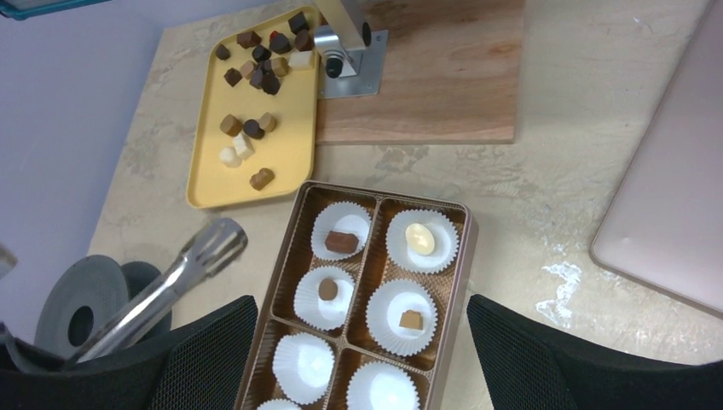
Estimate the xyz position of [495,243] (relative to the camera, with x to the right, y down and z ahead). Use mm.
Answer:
(132, 35, 383)

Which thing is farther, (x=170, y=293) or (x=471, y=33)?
(x=471, y=33)

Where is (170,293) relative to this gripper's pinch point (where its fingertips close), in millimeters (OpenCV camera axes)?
(-172, 38, 178)

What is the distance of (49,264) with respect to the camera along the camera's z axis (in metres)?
0.628

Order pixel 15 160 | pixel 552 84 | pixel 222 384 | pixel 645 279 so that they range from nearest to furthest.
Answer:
pixel 222 384 < pixel 645 279 < pixel 552 84 < pixel 15 160

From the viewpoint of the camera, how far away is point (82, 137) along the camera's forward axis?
662mm

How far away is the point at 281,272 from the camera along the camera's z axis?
42.0cm

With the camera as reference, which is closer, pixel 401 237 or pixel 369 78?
pixel 401 237

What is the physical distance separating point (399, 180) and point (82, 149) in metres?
0.600

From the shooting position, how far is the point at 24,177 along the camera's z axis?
23.22 inches

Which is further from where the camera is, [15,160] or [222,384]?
[15,160]

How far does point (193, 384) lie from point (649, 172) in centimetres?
39.9

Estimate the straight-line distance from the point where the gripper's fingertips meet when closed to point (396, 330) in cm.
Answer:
25.7

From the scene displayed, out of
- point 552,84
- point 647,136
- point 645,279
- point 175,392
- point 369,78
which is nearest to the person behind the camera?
point 175,392

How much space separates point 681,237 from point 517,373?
31.7 cm

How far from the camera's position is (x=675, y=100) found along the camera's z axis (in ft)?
1.131

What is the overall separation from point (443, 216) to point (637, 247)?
0.173m

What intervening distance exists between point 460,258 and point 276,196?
28.1cm

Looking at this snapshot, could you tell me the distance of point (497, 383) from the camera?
0.113 meters

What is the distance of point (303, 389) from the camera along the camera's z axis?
0.396 metres

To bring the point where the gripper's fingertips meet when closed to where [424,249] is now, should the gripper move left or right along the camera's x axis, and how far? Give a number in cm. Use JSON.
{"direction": "right", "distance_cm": 6.2}

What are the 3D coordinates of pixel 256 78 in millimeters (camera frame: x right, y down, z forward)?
(-169, -198, 555)

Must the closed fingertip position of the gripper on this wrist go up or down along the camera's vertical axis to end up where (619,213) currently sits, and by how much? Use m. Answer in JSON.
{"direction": "up", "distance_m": 0.033}

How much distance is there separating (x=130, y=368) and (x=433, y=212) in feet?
1.104

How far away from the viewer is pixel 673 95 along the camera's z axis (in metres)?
0.347

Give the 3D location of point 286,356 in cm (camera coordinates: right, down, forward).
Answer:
(-9.2, 16.6, 41.7)

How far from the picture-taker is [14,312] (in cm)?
58.8
